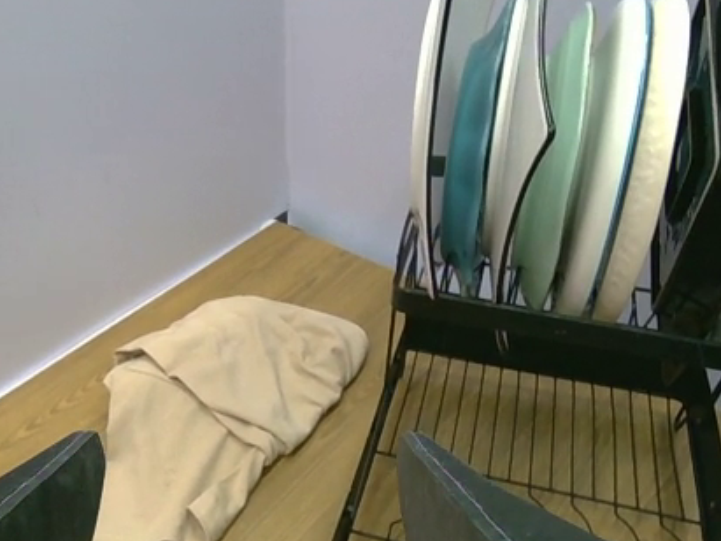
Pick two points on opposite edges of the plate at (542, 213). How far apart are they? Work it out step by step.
Physical size ≈ 16.9 cm
Opposite edges: (526, 301), (584, 8)
Size in the image = √((584 − 526)² + (301 − 8)²) = 299 px
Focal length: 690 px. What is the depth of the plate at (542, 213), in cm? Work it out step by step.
Depth = focal length × physical size ÷ size in the image = 690 × 16.9 ÷ 299 = 39.0 cm
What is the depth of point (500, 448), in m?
0.635
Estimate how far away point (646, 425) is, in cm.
65.3
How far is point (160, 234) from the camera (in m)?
0.831
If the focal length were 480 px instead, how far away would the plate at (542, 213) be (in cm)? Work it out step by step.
Depth = focal length × physical size ÷ size in the image = 480 × 16.9 ÷ 299 = 27.1 cm
